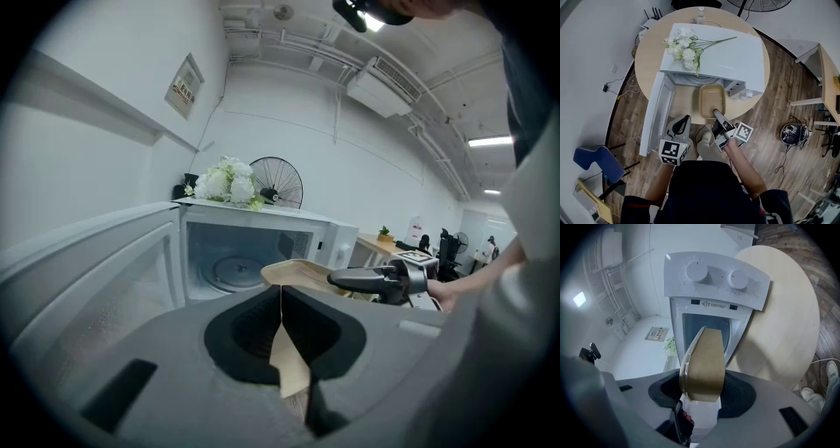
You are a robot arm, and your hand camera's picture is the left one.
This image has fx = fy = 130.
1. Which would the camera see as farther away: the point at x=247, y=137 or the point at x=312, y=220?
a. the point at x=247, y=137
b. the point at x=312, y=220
a
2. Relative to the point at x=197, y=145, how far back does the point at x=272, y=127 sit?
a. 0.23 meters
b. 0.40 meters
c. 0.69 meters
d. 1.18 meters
a
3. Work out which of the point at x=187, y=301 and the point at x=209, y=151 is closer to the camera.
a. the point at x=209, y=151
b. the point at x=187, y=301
b
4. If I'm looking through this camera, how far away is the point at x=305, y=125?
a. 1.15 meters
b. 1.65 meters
b
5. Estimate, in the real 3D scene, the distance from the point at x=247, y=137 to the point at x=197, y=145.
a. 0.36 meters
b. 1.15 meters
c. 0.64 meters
c
